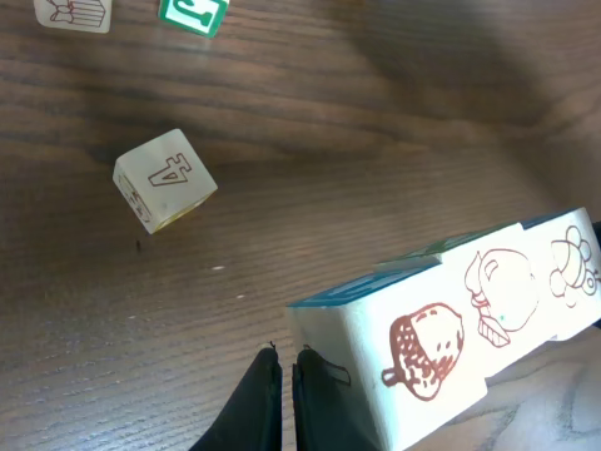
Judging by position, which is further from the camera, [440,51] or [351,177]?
[440,51]

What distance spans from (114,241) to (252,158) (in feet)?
0.27

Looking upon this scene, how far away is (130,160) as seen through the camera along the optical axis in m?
0.16

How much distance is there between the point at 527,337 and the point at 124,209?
0.16 m

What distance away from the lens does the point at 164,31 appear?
0.681 feet

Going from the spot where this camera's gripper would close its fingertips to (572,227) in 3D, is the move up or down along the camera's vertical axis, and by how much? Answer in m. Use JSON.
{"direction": "up", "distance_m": 0.033}

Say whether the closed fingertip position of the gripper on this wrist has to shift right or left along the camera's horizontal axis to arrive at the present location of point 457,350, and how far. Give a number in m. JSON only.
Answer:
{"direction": "right", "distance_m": 0.039}

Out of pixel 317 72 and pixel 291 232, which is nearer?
pixel 291 232

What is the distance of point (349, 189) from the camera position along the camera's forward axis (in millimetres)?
244

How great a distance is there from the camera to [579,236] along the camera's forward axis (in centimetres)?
12.2

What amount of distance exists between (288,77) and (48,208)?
5.77 inches

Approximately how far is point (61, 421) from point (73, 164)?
0.11m

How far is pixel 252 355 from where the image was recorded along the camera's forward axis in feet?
0.65

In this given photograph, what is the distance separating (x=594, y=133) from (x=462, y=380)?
407 mm

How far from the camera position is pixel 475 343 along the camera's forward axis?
0.313ft

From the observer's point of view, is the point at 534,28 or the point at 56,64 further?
the point at 534,28

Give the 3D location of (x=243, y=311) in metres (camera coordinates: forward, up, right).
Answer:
(0.199, -0.042, -0.028)

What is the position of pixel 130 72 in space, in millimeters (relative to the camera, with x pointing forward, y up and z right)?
(195, 75, -83)

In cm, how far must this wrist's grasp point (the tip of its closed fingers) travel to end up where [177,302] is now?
10.4

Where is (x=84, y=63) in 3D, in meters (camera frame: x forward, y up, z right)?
(0.186, 0.076, -0.101)

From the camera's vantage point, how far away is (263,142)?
0.22 m

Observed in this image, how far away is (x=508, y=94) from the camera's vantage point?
340 mm

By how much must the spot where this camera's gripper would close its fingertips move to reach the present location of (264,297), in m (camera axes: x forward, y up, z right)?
(0.110, -0.002, -0.014)

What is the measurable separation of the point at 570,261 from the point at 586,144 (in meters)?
0.34

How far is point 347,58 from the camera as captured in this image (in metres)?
0.26

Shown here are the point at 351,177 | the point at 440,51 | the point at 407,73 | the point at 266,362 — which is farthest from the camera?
the point at 440,51

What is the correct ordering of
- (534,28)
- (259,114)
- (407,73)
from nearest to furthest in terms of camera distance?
(259,114) < (407,73) < (534,28)
